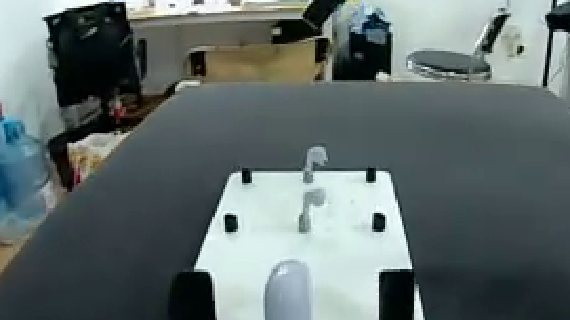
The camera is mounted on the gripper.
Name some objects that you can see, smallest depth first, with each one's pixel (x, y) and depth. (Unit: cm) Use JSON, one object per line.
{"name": "black office chair", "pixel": [432, 64], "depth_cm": 168.9}
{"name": "black office chair", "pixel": [93, 55], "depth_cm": 186.8}

